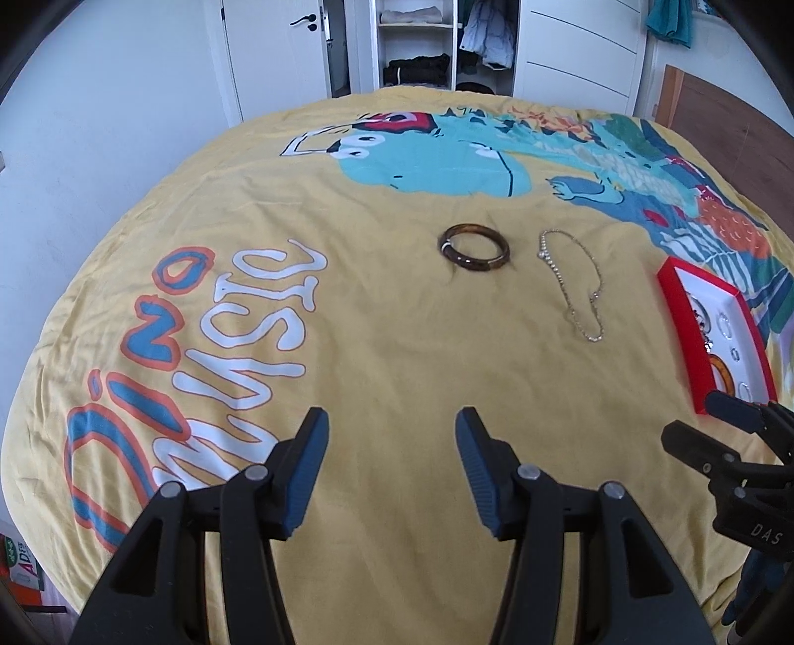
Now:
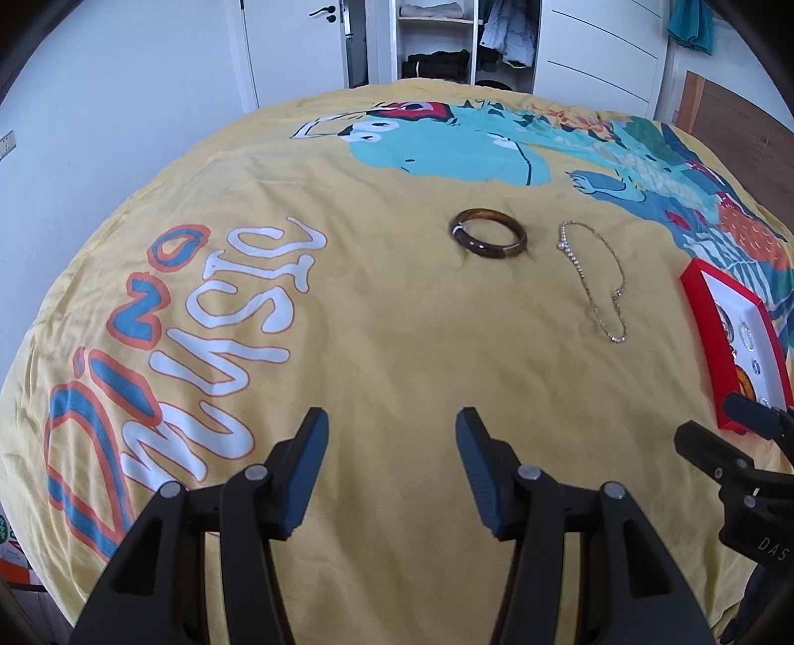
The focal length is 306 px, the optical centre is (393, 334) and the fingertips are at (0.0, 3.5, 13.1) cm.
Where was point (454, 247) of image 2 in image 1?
[443, 262]
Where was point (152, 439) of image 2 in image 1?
[183, 453]
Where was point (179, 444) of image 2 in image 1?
[211, 455]
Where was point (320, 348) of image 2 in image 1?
[332, 361]
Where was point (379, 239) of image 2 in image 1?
[374, 257]
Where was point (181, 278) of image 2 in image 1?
[191, 300]
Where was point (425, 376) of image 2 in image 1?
[423, 381]
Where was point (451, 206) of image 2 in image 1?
[439, 222]
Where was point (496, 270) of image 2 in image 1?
[482, 281]
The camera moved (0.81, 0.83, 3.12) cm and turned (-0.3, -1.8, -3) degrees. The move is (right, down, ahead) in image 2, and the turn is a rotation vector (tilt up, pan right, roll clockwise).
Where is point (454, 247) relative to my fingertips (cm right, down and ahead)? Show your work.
In image 1: (443, 262)
Lens distortion: too large to triangulate
Estimated depth ≈ 26.7 cm
Right of the camera ≈ 5.6 cm
Down from the camera ≈ -8.0 cm
From the fingertips = (right, down, depth) − fingertips = (5.6, -8.0, 26.7) − (0.0, 3.5, 13.1) = (5.6, -11.5, 13.6) cm
Between the fingers? no
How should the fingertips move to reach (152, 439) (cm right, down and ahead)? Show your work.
In image 1: (183, 453)
Lens distortion: too large to triangulate
Estimated depth ≈ 14.9 cm
Right of the camera ≈ -16.2 cm
Down from the camera ≈ 7.1 cm
From the fingertips = (right, down, depth) − fingertips = (-16.2, 7.1, 14.9) − (0.0, 3.5, 13.1) = (-16.2, 3.6, 1.8) cm
Between the fingers? no
